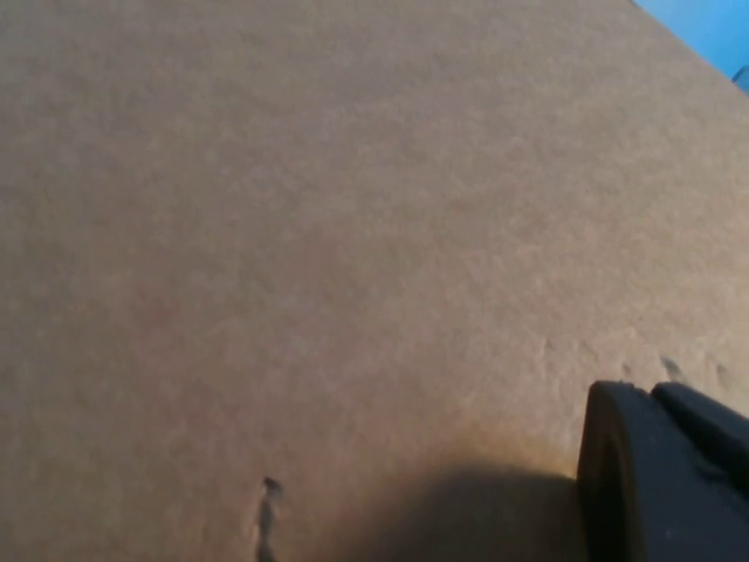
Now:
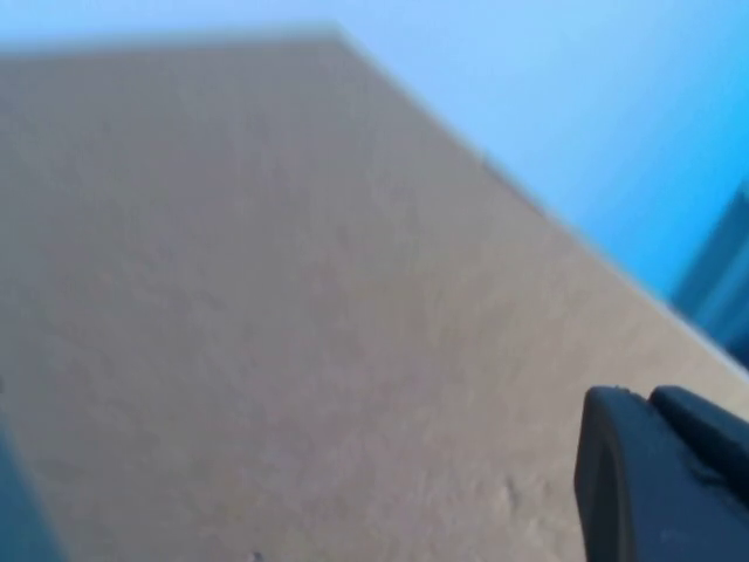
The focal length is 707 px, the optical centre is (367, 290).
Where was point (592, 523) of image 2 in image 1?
on the gripper
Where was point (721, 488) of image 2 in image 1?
on the gripper
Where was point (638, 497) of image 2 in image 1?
on the gripper
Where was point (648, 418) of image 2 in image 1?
on the gripper
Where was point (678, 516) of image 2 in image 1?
on the gripper
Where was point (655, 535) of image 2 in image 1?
on the gripper
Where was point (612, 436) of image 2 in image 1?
on the gripper
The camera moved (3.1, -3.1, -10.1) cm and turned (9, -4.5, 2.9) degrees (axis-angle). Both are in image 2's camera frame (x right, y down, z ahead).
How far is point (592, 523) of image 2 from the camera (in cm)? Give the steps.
Same point in image 1: it moves with the camera, so can't triangulate
Depth: about 10.9 cm
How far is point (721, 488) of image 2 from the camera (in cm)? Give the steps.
Same point in image 1: it moves with the camera, so can't triangulate
Depth: about 8.3 cm
